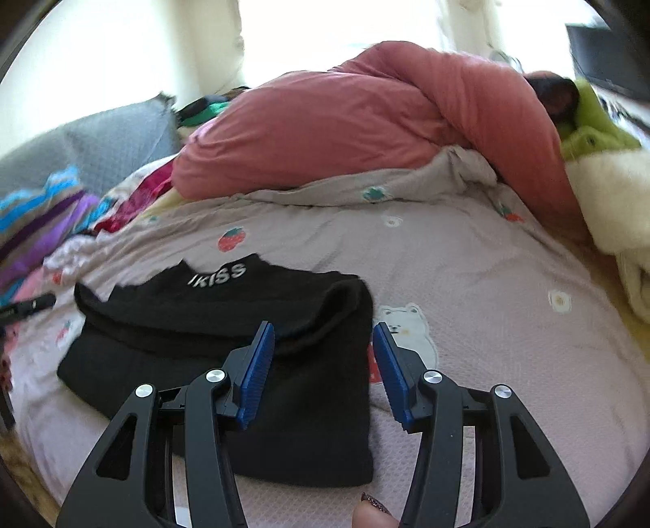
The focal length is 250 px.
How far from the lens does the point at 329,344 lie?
20.4 cm

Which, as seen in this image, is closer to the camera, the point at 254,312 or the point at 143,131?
the point at 254,312

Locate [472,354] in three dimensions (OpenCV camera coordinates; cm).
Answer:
(13.1, 7.7, 18.1)

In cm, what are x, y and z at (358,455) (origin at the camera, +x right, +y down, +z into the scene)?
(2.3, 12.7, 13.1)

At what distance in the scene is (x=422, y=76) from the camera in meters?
0.346

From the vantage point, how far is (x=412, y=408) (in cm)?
6.6

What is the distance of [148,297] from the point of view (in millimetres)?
297

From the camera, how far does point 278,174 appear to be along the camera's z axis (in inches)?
18.15

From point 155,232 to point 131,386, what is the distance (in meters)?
0.379

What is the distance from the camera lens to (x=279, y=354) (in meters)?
0.199

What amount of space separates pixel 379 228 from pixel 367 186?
0.083 m

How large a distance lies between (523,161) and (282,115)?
1.391 ft

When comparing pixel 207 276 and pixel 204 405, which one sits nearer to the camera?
pixel 204 405

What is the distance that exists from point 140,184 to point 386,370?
1.098m

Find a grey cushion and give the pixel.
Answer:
[102,138]

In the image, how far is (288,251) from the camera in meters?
0.358

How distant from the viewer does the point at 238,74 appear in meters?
1.911

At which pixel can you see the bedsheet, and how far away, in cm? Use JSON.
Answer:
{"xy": [488, 325], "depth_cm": 19.8}

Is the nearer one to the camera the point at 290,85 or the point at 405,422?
the point at 405,422
